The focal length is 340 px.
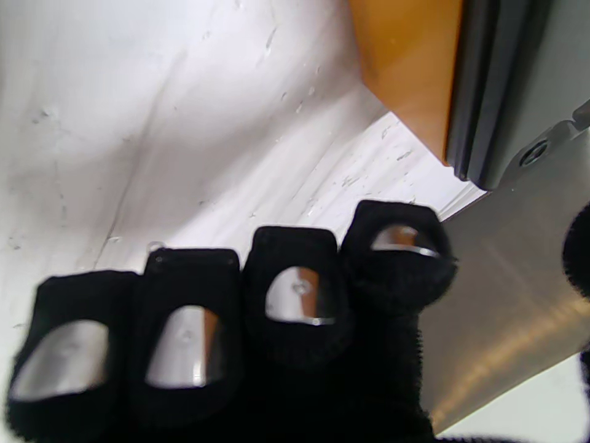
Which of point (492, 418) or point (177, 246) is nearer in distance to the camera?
point (177, 246)

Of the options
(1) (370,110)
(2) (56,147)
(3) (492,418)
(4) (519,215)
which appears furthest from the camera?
(4) (519,215)

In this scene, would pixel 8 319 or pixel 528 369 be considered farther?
pixel 528 369

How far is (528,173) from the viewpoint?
0.441m

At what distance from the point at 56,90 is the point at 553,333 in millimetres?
452

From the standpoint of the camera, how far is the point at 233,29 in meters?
0.121

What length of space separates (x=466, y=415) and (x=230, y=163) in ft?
1.154

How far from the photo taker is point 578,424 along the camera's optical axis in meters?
0.325

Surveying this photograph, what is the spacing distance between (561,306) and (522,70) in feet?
1.228

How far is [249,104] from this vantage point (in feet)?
0.490

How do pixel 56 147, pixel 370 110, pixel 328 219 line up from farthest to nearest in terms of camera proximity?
1. pixel 328 219
2. pixel 370 110
3. pixel 56 147

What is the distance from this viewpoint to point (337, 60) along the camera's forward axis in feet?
0.515

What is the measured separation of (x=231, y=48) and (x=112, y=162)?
6.7cm

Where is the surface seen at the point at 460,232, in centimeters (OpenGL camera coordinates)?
(20.2, -1.3, -43.3)

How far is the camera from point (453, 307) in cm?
39.7

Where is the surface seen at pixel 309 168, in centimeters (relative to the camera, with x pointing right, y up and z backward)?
(0.8, 3.3, -20.9)

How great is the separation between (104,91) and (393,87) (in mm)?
116

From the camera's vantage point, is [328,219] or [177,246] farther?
[328,219]

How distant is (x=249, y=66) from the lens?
135mm

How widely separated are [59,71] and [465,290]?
42.2 cm

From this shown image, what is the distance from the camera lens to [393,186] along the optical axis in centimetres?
29.1

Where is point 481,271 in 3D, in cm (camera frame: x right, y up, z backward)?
(21.3, -5.7, -40.6)

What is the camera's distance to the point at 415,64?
0.126 m
